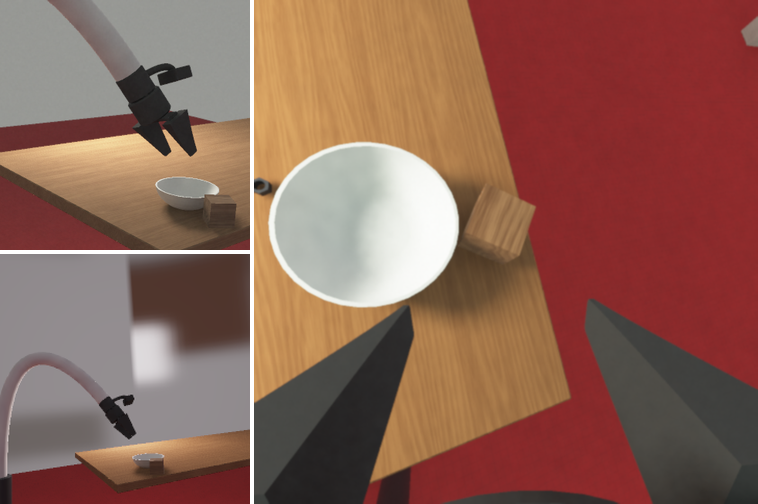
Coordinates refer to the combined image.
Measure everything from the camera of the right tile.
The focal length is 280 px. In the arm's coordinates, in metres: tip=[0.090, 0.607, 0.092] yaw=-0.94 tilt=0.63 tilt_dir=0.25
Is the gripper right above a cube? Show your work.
Cube: pixel (497, 225)
Where the gripper would land if lowered straight down: (460, 314)
Error right in the image ≈ 0.026 m
Error up in the image ≈ 0.076 m
Image right, in the arm's axes = (cos(yaw), sin(yaw)) = (cos(-0.94), sin(-0.94)) = (0.590, -0.808)
Image up, in the arm's axes = (-sin(yaw), cos(yaw)) = (0.808, 0.590)
Move = error right × image right + error up × image up = 0.026 × (0.590, -0.808) + 0.076 × (0.808, 0.590) = (0.077, 0.024) m
Target = tip + move = (0.090, 0.607) + (0.077, 0.024) = (0.167, 0.631) m
Distance to move = √(0.077² + 0.024²) = 0.081 m
Lined up (within 0.02 m)? 0.081 ≥ 0.02, so no
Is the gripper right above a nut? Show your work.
Nut: pixel (267, 187)
Where the gripper would land if lowered straight down: (460, 314)
Error right in the image ≈ -0.164 m
Error up in the image ≈ 0.113 m
Image right, in the arm's axes = (cos(yaw), sin(yaw)) = (cos(-0.94), sin(-0.94)) = (0.590, -0.808)
Image up, in the arm's axes = (-sin(yaw), cos(yaw)) = (0.808, 0.590)
Move = error right × image right + error up × image up = -0.164 × (0.590, -0.808) + 0.113 × (0.808, 0.590) = (-0.005, 0.199) m
Target = tip + move = (0.090, 0.607) + (-0.005, 0.199) = (0.085, 0.806) m
Distance to move = √((-0.005)² + 0.199²) = 0.199 m
Lined up (within 0.02 m)? 0.199 ≥ 0.02, so no
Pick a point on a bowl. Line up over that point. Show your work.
Bowl: pixel (364, 224)
Where the gripper would land if lowered straight down: (460, 314)
Error right in the image ≈ -0.089 m
Error up in the image ≈ 0.085 m
Image right, in the arm's axes = (cos(yaw), sin(yaw)) = (cos(-0.94), sin(-0.94)) = (0.590, -0.808)
Image up, in the arm's axes = (-sin(yaw), cos(yaw)) = (0.808, 0.590)
Move = error right × image right + error up × image up = -0.089 × (0.590, -0.808) + 0.085 × (0.808, 0.590) = (0.016, 0.122) m
Target = tip + move = (0.090, 0.607) + (0.016, 0.122) = (0.106, 0.729) m
Distance to move = √(0.016² + 0.122²) = 0.123 m
Already lined up (within 0.02 m)? 0.123 ≥ 0.02, so no
